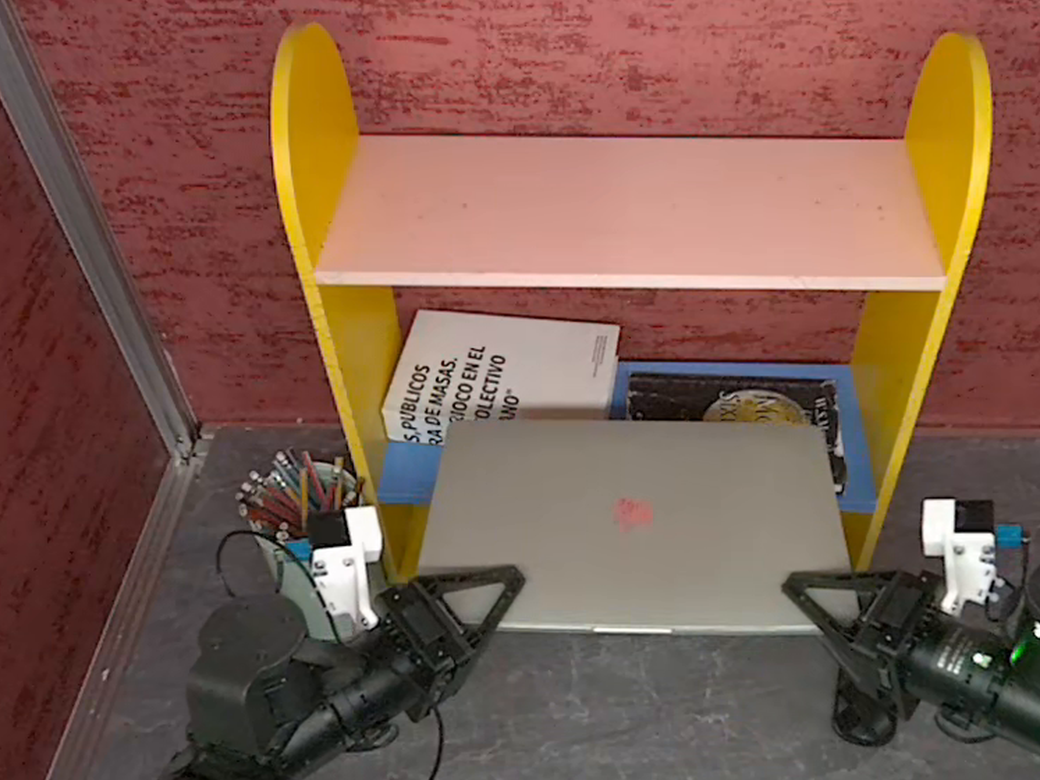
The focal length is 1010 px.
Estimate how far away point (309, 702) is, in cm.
56.2
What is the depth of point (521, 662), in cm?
102.1
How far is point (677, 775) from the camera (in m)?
0.953
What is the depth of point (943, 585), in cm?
64.3
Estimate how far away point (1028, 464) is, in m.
1.218
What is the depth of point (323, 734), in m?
0.610
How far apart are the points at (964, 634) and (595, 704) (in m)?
0.459
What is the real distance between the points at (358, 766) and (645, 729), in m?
0.276
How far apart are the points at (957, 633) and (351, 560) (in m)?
0.390
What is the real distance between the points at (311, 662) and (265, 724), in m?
0.042
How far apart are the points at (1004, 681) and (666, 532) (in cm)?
25.0
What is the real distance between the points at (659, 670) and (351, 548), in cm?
44.6
